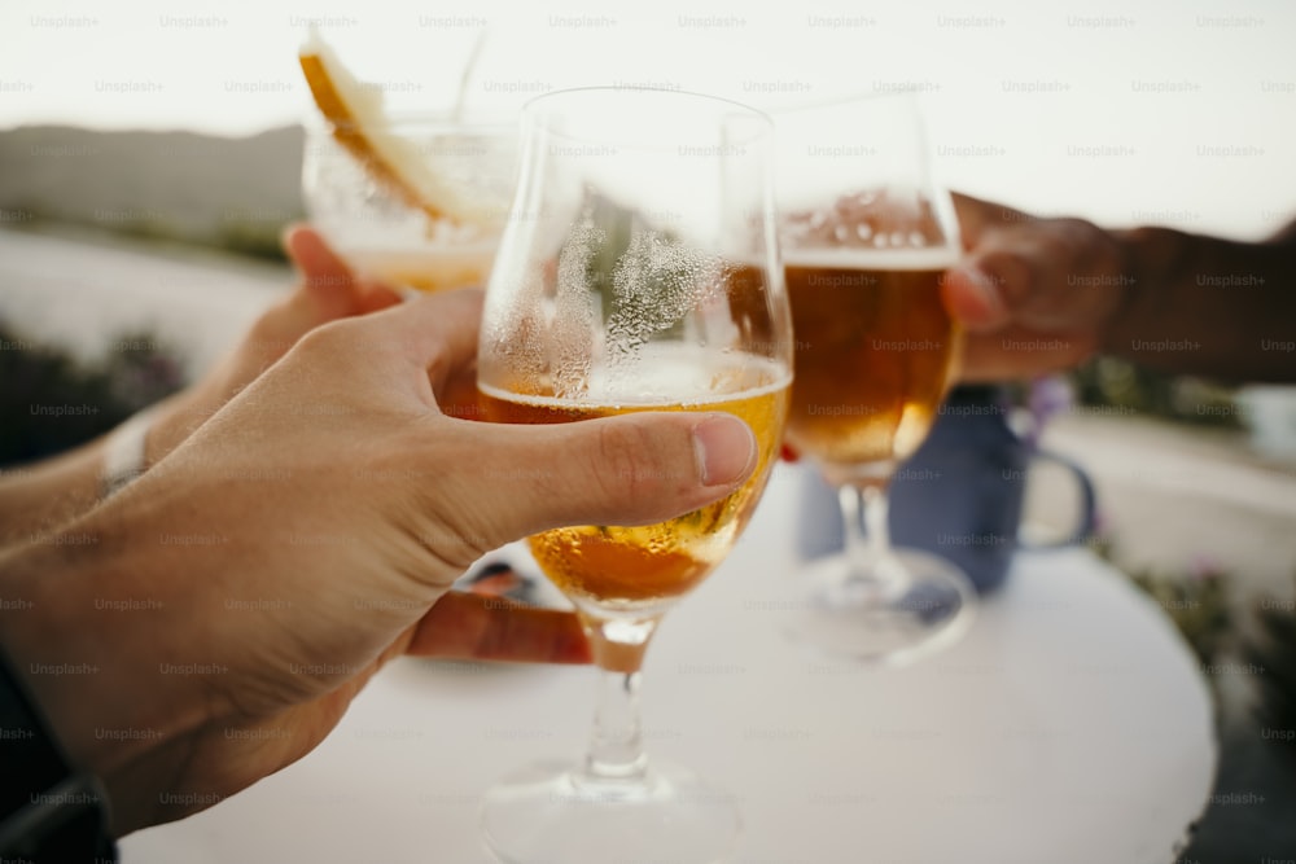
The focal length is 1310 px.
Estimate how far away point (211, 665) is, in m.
0.337
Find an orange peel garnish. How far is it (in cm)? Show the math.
Location: (376, 135)
Endpoints: (301, 48), (454, 220)
Apparent span = sqrt((454 - 301)**2 + (220 - 48)**2) = 230 px
True span ~ 7.6 cm
Depth = focal length * true span / apparent span = 1310 * 7.6 / 230 = 43.3 cm
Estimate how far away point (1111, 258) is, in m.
0.589
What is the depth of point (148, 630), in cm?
32.6
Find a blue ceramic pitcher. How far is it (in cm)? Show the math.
Location: (955, 492)
Endpoints: (797, 526), (1082, 469)
Apparent span = sqrt((1082 - 797)**2 + (526 - 469)**2) = 291 px
True span ~ 11.1 cm
Depth = focal length * true span / apparent span = 1310 * 11.1 / 291 = 50.0 cm
